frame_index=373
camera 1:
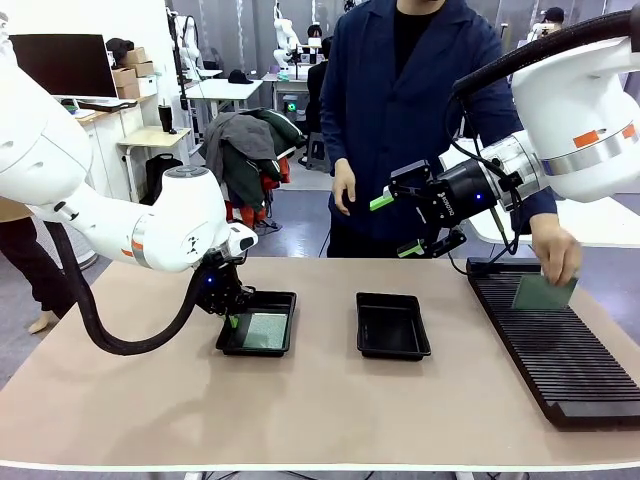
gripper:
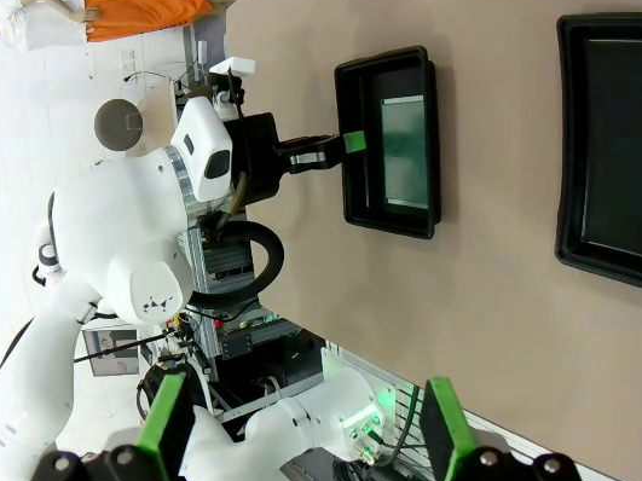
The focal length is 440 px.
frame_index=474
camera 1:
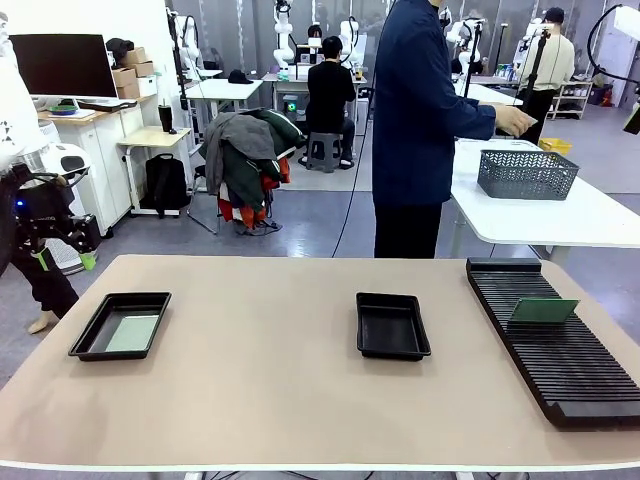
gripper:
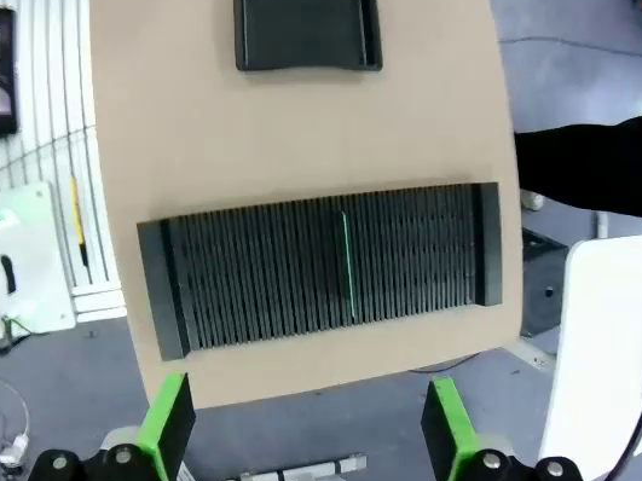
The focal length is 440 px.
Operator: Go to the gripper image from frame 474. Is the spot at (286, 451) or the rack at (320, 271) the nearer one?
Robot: the rack at (320, 271)
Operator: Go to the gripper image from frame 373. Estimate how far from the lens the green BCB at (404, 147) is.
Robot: approximately 459 millimeters
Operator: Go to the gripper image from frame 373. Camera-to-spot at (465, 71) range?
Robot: approximately 373 millimeters
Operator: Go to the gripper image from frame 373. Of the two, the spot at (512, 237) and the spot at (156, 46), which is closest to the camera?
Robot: the spot at (512, 237)
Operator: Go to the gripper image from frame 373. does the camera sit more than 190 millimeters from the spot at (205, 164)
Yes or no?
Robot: yes
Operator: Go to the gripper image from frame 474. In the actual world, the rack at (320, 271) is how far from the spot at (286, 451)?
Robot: approximately 1309 millimeters
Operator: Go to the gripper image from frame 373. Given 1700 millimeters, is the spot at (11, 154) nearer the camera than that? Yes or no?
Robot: no
